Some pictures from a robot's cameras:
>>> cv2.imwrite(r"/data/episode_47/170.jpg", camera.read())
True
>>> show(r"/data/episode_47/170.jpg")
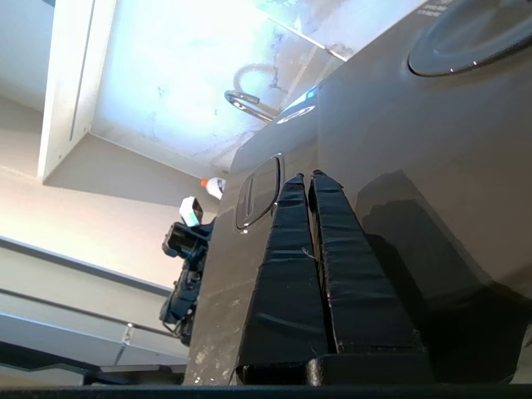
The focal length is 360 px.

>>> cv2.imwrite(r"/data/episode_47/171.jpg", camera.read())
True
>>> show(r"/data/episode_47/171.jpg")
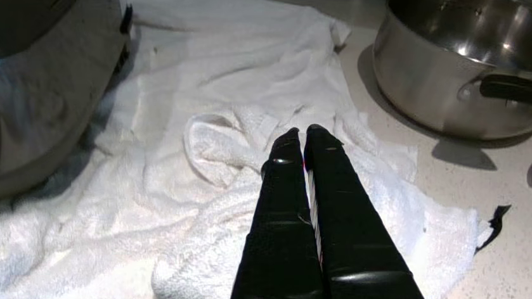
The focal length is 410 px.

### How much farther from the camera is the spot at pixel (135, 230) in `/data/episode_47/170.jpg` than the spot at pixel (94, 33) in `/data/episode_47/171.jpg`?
813 mm

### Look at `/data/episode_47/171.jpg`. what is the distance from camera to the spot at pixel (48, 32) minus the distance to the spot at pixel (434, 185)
-138 mm

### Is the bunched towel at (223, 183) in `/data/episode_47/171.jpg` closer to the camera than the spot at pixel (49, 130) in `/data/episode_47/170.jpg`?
Yes

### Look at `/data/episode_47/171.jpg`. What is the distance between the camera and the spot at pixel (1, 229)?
332 mm

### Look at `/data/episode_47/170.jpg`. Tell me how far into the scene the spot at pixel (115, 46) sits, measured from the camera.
1184 mm

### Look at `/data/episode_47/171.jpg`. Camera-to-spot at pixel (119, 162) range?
401 mm

